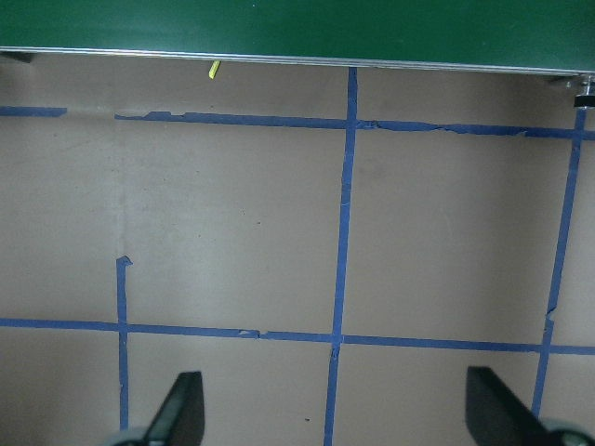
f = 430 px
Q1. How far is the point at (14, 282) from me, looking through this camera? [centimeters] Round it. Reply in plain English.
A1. The point at (14, 282) lies at roughly 49 centimeters from the camera.

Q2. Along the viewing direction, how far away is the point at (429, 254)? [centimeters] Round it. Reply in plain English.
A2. The camera is separated from the point at (429, 254) by 48 centimeters.

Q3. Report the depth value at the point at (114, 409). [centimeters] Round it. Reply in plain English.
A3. The estimated depth of the point at (114, 409) from the camera is 52 centimeters.

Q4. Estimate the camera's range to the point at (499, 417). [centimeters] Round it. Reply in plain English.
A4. In this image, the depth of the point at (499, 417) is roughly 12 centimeters.

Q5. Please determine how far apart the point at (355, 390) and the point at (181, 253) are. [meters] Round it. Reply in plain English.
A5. Going straight from the point at (355, 390) to the point at (181, 253) covers 0.26 meters.

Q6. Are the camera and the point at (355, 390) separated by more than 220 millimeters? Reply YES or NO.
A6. YES.

